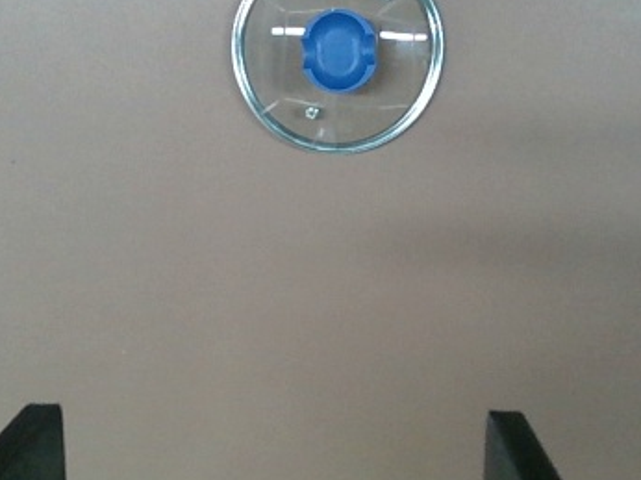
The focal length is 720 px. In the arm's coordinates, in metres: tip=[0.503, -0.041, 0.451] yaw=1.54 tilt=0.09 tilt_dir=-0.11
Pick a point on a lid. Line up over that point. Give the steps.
Lid: pixel (338, 32)
Spot straight below the gripper: (312, 158)
Gap right in the image: about 0.023 m
Gap up in the image: about 0.104 m
Image right, in the arm's axes = (cos(yaw), sin(yaw)) = (cos(1.54), sin(1.54)) = (0.031, 1.000)
Image up, in the arm's axes = (-sin(yaw), cos(yaw)) = (-1.000, 0.031)
Move = gap right * image right + gap up * image up = 0.023 * (0.031, 1.000) + 0.104 * (-1.000, 0.031) = (-0.103, 0.026) m
New position = tip + move = (0.503, -0.041) + (-0.103, 0.026) = (0.400, -0.015) m
Distance to move = sqrt((-0.103)^2 + 0.026^2) = 0.106 m
Lined up already (within 0.02 m)? 0.106 >= 0.02, so no
